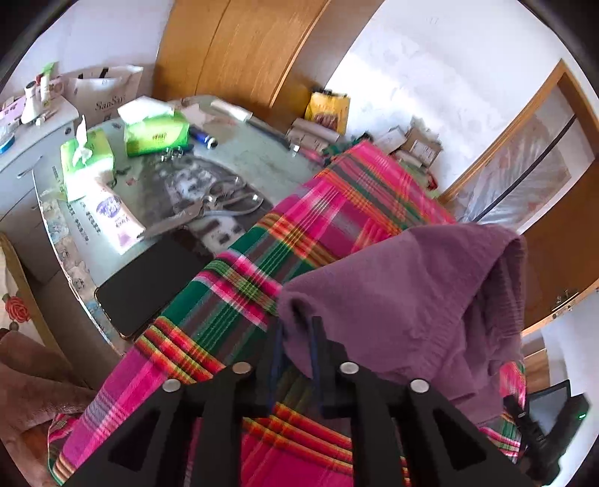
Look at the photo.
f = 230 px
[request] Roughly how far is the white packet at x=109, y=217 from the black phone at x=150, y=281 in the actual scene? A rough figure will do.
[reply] Just about 126 mm.
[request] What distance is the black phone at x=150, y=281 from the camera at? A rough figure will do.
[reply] The black phone at x=150, y=281 sits about 243 mm away.
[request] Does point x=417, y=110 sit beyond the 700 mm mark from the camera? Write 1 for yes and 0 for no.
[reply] 1
